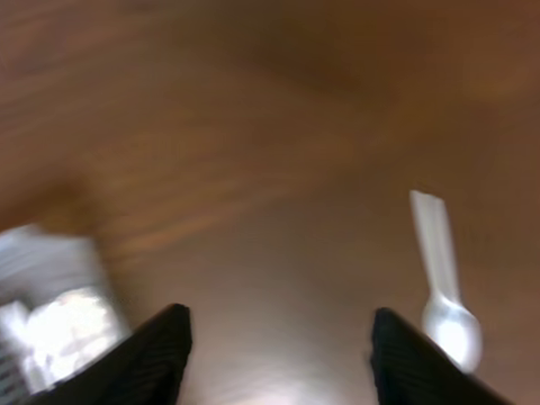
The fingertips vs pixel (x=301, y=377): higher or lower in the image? The fingertips are higher in the image.
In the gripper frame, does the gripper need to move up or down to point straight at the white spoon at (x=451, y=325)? You'd move down.
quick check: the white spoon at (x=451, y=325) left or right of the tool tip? That's right.
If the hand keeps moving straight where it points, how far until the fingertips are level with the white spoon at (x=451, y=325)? The white spoon at (x=451, y=325): 7.9in.
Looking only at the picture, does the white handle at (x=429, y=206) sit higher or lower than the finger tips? The white handle at (x=429, y=206) is higher in the picture.
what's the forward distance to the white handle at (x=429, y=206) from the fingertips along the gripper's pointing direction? 10.1in along the approach axis.
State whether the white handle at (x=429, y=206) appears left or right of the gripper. From what I can see, right.
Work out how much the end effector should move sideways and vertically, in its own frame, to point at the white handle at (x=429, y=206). It's 5.8in to the right and 3.3in down.
